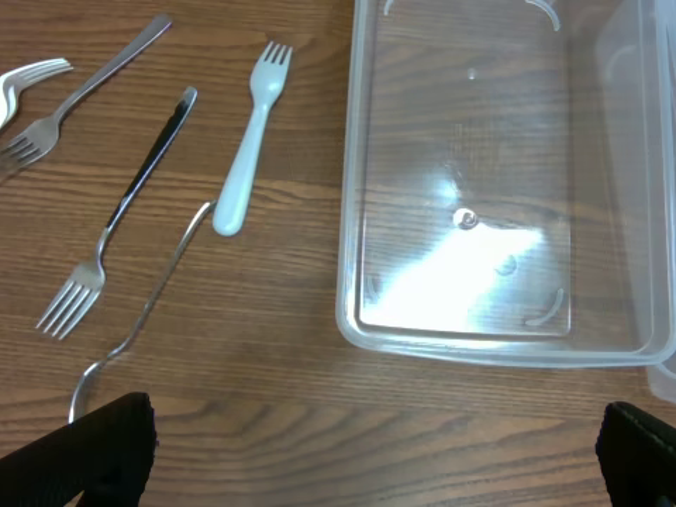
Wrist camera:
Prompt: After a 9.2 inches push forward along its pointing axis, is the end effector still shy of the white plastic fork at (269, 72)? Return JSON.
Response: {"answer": true}

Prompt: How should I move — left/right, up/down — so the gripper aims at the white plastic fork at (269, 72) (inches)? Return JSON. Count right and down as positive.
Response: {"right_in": -3.3, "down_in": -1.7}

